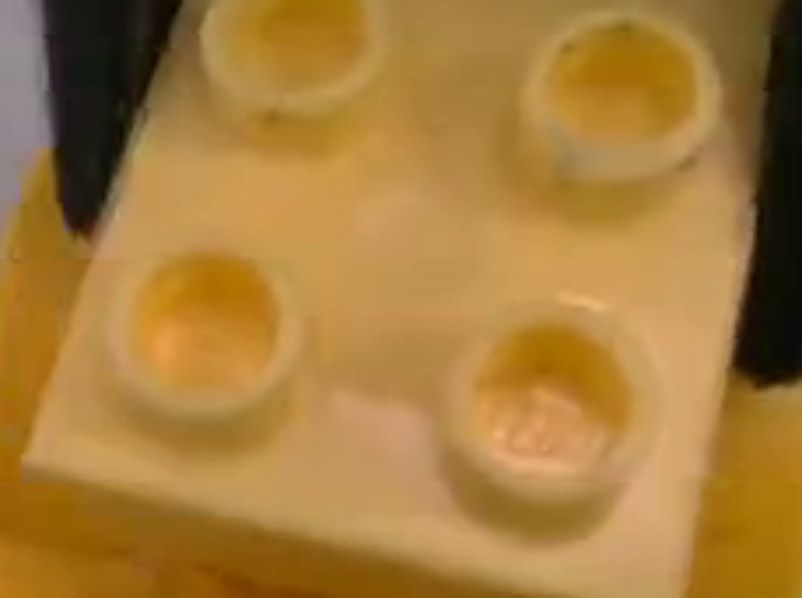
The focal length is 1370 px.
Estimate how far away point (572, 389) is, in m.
0.07
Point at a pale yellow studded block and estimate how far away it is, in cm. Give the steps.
Pixel: (404, 326)
Edge pixels: (119, 181), (738, 302)
Apparent size = √((738 − 119)² + (302 − 181)²) = 631 px
Real size ≈ 3.3 cm
Depth = focal length × real size / apparent size = 1370 × 3.3 / 631 = 7.2 cm
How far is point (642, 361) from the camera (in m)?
0.07
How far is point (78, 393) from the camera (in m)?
0.07
